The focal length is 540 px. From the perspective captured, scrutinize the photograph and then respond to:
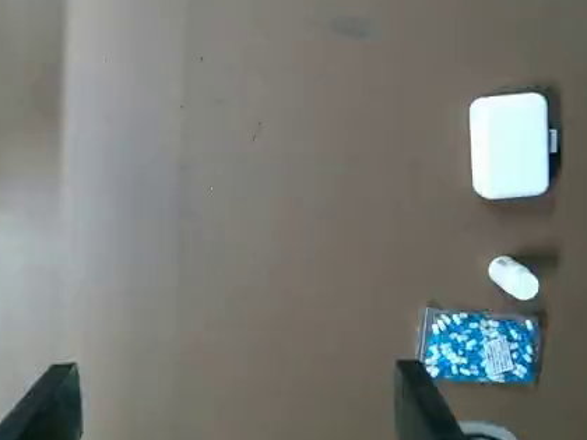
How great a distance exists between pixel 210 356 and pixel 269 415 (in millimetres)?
100

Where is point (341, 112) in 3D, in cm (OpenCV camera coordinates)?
(5.2, -11.7, 58.1)

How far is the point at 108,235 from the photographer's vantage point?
59.9 cm

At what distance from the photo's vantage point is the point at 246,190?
595mm

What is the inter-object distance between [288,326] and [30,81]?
1.288 ft

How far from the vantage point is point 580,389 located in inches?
26.12

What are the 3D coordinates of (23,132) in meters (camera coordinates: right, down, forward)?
(-0.294, -0.096, 0.570)

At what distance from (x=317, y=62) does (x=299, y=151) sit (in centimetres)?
9.8

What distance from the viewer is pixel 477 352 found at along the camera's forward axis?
64.1cm

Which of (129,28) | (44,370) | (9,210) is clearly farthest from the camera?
(44,370)

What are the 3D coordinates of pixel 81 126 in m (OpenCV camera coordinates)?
(-0.230, -0.102, 0.571)

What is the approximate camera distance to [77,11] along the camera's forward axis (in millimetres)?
545

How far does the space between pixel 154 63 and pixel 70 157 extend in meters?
0.14

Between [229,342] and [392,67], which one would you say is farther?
[229,342]

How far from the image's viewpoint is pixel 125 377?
2.087ft

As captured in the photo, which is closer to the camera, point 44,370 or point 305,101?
point 305,101

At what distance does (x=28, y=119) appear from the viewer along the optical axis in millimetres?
567

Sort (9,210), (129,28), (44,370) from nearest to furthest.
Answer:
(129,28)
(9,210)
(44,370)

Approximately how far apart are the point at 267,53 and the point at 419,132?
0.18 m

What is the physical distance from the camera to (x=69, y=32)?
54.9 centimetres

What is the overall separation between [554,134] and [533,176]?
6.1 centimetres

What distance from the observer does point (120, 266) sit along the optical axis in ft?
1.99
